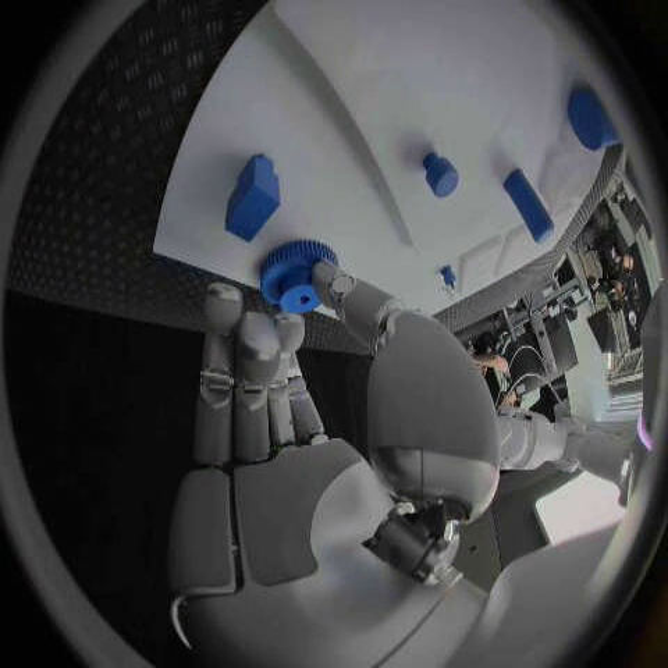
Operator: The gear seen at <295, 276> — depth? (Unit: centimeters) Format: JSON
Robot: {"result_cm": 11.9}
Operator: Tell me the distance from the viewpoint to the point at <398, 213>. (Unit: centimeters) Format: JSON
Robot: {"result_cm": 10.9}
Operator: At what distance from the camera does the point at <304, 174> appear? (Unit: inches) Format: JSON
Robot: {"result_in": 3.0}
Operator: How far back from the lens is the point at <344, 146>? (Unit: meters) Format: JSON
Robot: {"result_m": 0.069}
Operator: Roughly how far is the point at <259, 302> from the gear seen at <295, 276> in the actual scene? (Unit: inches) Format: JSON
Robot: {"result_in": 2.6}
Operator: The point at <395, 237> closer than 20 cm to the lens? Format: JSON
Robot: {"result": true}
